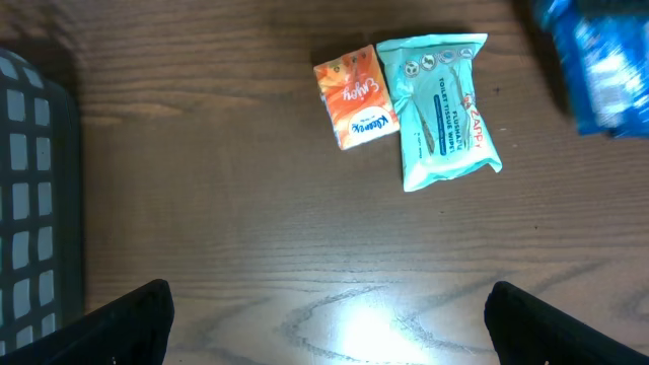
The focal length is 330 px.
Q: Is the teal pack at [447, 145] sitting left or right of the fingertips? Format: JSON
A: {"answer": "right"}
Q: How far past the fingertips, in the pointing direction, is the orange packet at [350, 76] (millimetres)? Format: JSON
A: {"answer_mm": 212}
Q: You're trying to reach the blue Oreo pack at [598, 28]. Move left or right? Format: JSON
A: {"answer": "right"}
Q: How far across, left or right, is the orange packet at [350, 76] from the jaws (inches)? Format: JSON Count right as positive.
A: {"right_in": 0.8}
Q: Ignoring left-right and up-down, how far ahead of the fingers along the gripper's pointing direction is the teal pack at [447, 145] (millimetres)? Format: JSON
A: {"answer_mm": 174}
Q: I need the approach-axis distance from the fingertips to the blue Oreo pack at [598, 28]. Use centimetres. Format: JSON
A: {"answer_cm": 17.4}
